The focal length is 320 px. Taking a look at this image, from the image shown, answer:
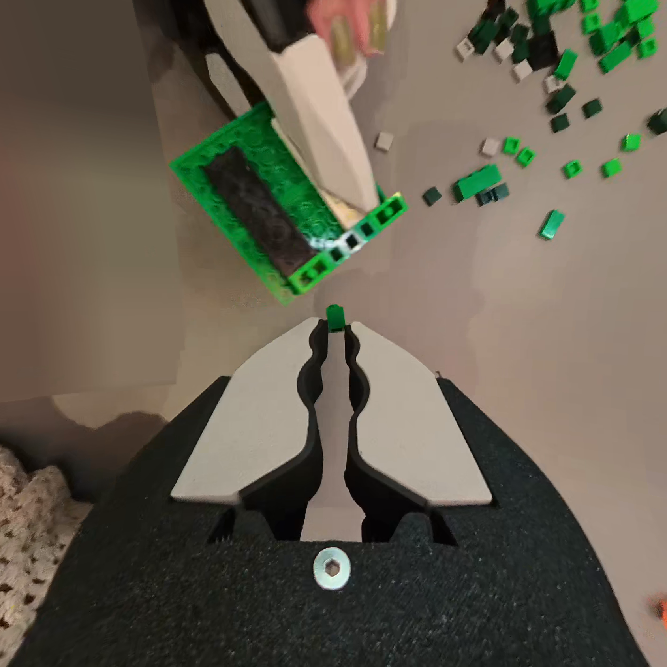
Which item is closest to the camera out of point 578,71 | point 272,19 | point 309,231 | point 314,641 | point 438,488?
point 314,641

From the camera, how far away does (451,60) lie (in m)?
0.190

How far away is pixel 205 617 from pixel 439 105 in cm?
24.1

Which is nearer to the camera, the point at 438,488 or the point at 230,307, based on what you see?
the point at 438,488

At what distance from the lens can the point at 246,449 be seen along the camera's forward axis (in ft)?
0.234

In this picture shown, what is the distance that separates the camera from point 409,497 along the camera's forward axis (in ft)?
0.204

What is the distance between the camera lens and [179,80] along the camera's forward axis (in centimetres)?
18.8

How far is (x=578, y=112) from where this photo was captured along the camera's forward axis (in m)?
0.193

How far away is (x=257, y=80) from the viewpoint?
115 mm

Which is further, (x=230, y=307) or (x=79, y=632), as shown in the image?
(x=230, y=307)

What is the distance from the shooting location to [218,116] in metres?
0.190

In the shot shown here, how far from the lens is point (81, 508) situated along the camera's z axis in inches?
7.82

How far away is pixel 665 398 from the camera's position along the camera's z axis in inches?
8.20

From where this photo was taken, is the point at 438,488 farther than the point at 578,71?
No

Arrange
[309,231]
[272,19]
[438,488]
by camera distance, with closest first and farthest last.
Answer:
[438,488]
[272,19]
[309,231]

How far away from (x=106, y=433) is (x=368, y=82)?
26.8 cm

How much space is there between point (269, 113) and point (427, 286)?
0.124 m

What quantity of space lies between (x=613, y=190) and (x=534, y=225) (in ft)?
0.169

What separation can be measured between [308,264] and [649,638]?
36.6cm

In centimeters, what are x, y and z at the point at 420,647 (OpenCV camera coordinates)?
(1.1, 4.1, 4.0)

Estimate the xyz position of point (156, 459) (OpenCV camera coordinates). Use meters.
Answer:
(-0.039, 0.028, 0.069)

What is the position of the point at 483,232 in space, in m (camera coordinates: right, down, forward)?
(0.092, -0.061, 0.198)

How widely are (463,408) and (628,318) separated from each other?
19.8 centimetres
